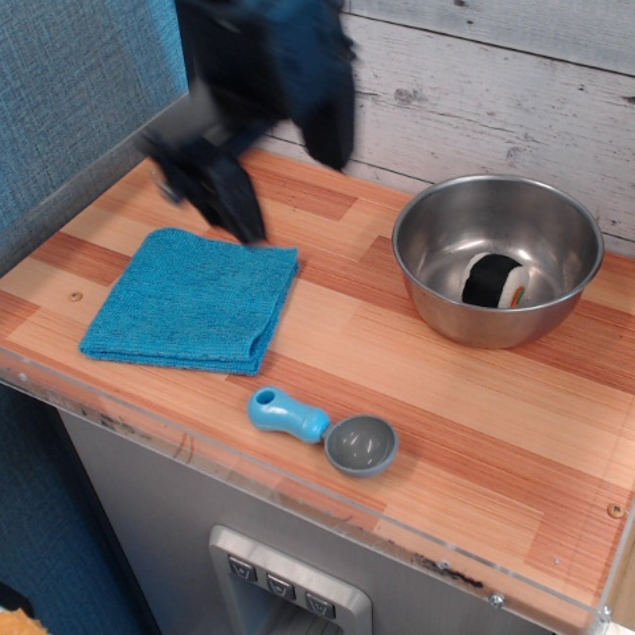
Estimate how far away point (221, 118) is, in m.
0.280
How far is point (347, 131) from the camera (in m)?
0.339
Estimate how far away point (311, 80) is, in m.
0.277
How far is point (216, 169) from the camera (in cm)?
28.8
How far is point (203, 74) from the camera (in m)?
0.294
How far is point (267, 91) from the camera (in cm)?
27.4
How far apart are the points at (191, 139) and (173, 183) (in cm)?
1.7
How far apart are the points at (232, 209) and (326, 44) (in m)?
0.071
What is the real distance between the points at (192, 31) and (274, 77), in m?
0.038
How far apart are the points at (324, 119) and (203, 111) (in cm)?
6.9
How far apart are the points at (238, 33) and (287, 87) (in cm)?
2.3
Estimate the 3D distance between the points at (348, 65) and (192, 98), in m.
0.067
